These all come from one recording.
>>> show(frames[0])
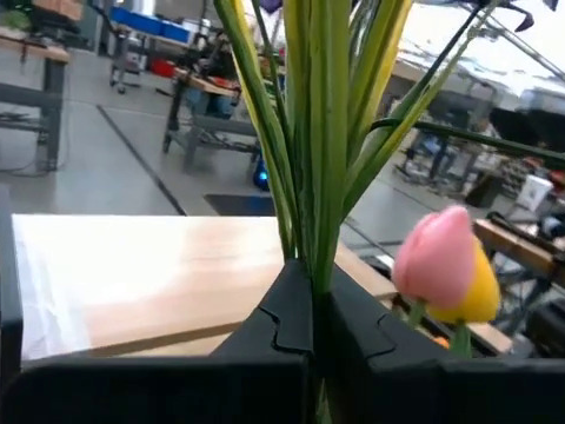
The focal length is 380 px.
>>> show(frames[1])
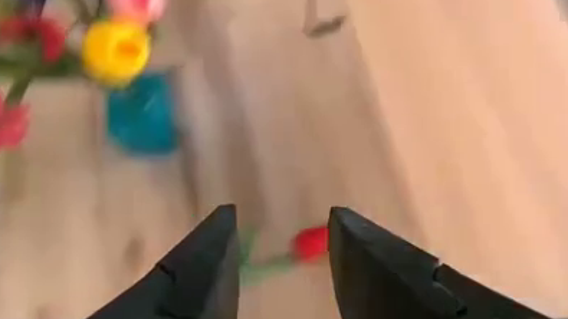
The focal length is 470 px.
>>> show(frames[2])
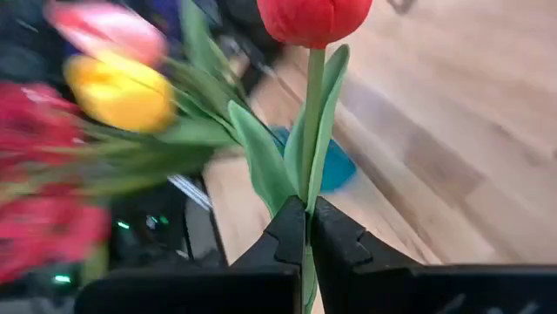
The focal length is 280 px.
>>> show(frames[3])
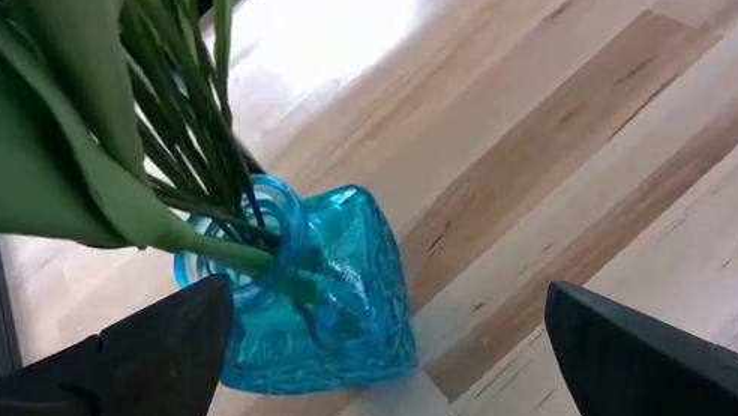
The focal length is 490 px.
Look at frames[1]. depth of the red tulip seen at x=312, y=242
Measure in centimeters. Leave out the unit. 47.8
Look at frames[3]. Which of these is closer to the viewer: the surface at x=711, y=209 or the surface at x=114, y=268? surface at x=711, y=209
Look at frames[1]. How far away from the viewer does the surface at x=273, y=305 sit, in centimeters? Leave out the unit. 47.8
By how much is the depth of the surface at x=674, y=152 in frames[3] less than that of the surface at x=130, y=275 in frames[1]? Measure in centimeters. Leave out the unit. 25.0
